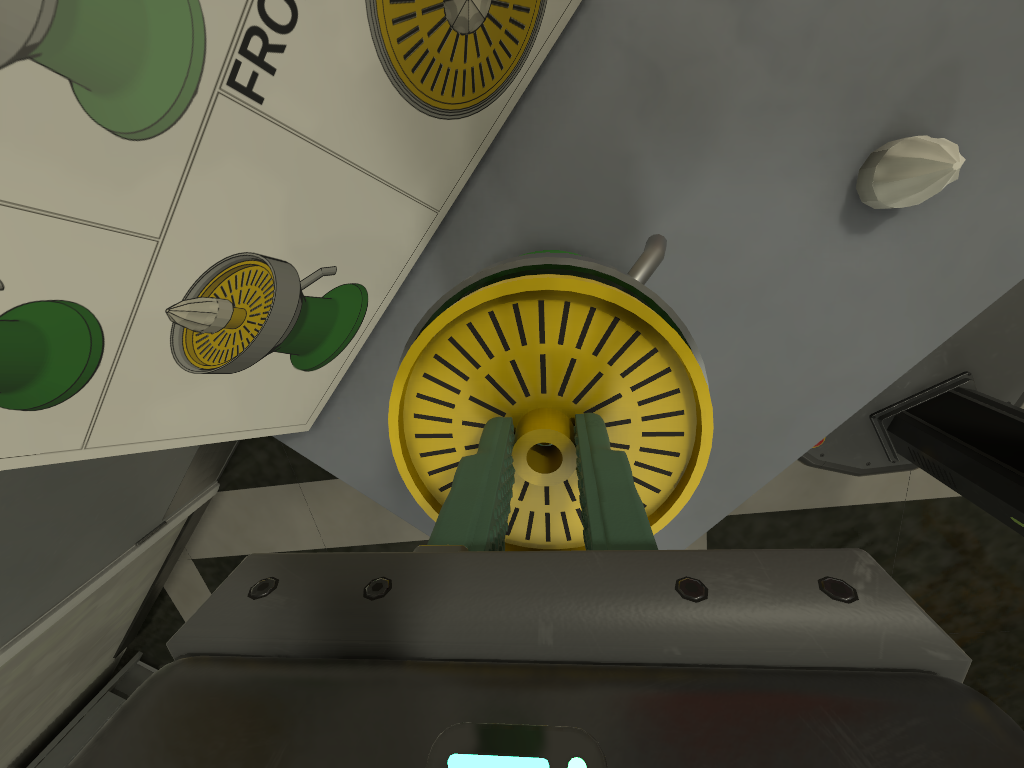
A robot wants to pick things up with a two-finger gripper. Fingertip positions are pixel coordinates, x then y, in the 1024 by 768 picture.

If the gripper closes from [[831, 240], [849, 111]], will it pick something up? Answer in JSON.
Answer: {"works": false, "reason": "misses"}

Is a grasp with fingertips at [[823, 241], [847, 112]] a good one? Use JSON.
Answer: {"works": false, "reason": "misses"}

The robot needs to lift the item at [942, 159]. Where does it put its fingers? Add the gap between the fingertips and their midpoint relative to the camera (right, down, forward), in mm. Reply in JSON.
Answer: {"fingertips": [[886, 236], [914, 103]], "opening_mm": 69, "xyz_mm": [224, -122, 237]}

